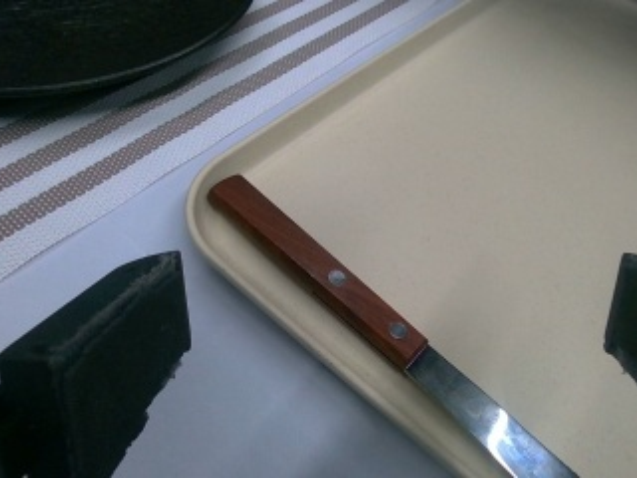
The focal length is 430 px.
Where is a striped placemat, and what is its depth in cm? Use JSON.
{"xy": [46, 162], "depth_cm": 17.9}
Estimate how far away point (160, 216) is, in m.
0.171
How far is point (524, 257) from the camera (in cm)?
17.9
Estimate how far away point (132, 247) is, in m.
0.161
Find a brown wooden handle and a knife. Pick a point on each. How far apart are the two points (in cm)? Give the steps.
Brown wooden handle: at (235, 198), depth ≈ 16.5 cm
Knife: at (524, 457), depth ≈ 13.0 cm
Difference in the image plane ≈ 12.7 cm
Depth difference = 16.5 − 13.0 = 3.5 cm
Straight-line distance = √(difference in the image plane² + depth difference²) = √(12.7² + 3.5²) = 13.2 cm
